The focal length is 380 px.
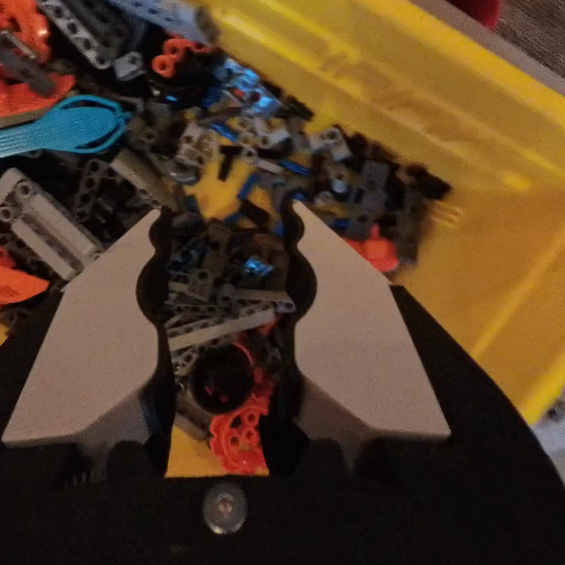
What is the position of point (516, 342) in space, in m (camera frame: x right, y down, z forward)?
(0.074, 0.018, 0.138)

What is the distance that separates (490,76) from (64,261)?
17.7 cm

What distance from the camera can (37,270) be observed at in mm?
186

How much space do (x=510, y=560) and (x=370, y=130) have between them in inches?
6.34

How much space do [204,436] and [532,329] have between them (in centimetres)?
16.4

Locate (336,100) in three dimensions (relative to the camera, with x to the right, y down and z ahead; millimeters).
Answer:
(22, -78, 159)

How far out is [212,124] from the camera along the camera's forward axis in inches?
7.01

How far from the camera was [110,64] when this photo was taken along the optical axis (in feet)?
0.50

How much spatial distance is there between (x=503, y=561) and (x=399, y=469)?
14 millimetres

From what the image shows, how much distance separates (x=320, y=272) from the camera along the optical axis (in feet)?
0.33

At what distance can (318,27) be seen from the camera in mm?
109

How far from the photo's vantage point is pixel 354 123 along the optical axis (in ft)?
0.58

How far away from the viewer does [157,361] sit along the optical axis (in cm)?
7.4

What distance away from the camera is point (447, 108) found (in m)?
0.12

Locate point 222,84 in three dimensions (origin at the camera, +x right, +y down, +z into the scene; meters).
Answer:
(-0.029, -0.093, 0.167)

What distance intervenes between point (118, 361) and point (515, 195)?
159 mm

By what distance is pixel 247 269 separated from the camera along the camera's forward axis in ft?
0.63
